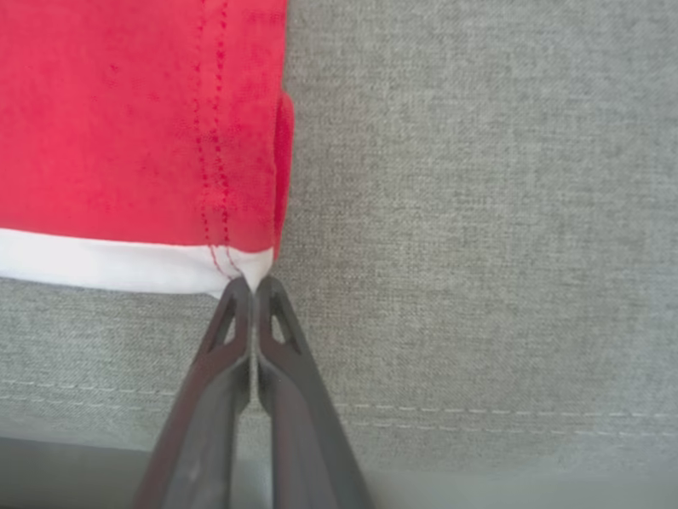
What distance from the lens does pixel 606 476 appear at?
0.14m

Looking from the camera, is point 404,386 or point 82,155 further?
point 404,386

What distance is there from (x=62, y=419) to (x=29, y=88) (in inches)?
3.87

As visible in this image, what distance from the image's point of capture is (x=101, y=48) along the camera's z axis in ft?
0.29

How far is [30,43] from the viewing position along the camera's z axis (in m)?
0.09

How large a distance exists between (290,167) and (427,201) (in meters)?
0.03

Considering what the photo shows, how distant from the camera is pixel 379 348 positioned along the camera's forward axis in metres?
0.11

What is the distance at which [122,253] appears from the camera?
0.326 feet

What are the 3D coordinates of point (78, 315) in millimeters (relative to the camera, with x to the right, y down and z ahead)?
(-71, 17, 105)

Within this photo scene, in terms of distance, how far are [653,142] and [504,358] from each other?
0.06 meters

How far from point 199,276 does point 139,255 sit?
17 millimetres

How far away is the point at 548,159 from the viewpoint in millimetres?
109

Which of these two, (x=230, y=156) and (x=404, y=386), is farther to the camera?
(x=404, y=386)

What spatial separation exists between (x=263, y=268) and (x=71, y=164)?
54 mm

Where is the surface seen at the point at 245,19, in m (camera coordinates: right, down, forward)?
(-0.021, -0.053, 0.090)

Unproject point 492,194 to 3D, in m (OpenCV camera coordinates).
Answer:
(0.037, -0.015, 0.109)

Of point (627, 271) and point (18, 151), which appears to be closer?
point (18, 151)

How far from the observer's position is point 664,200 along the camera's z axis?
112 mm

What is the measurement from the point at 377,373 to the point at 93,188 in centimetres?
8.7

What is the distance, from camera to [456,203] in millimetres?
108

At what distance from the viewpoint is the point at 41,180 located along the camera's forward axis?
0.303ft
